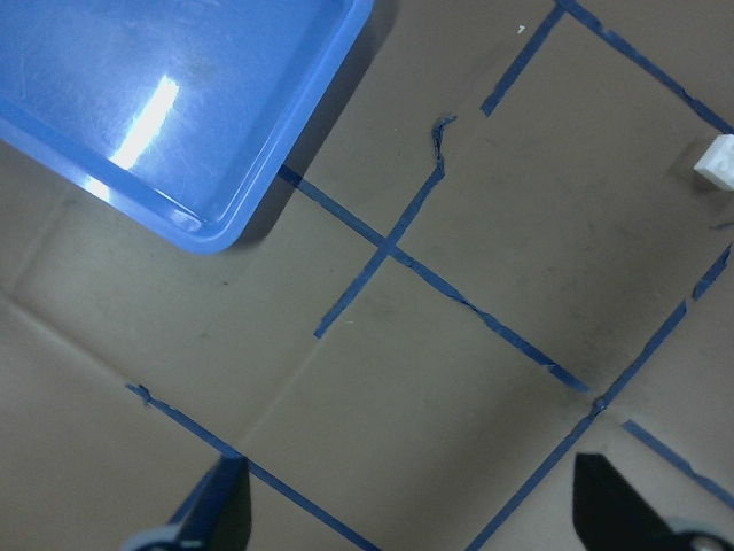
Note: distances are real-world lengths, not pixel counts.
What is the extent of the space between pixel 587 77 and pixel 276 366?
0.36m

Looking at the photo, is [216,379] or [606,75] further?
[216,379]

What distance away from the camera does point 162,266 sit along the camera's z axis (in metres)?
0.47

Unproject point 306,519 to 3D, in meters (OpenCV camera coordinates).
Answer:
(-0.064, 0.234, 0.501)

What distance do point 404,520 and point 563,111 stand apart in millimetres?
391

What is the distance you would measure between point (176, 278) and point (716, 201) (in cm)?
46.5

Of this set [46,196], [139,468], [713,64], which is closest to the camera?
[713,64]

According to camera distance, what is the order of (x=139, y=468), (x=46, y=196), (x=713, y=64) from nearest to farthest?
(x=713, y=64) < (x=46, y=196) < (x=139, y=468)

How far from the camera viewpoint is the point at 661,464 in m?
0.48

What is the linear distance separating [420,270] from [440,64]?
0.17 meters

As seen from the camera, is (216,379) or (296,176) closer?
(296,176)

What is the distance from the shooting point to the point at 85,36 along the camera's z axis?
1.424ft

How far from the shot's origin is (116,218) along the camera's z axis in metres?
0.46

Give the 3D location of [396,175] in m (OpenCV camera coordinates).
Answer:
(0.019, -0.081, 0.445)

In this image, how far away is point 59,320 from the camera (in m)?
0.48

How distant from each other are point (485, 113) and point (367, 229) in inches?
5.35

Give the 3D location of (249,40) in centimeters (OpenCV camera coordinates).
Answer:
(-10.1, -18.8, 43.1)

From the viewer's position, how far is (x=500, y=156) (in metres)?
0.44

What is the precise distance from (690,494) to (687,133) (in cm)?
32.4

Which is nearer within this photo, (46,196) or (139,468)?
(46,196)

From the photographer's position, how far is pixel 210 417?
48.7 cm

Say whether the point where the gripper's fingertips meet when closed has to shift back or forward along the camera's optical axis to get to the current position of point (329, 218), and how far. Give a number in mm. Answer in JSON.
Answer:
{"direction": "forward", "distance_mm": 293}

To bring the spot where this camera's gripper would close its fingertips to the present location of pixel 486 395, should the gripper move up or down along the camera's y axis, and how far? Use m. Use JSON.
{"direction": "down", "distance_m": 0.051}

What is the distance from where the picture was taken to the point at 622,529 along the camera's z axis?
0.12 meters

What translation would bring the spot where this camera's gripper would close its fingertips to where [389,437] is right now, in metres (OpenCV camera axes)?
(0.003, 0.092, 0.325)

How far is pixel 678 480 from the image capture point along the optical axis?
48.3 centimetres

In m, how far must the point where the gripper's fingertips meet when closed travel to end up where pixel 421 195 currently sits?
0.32
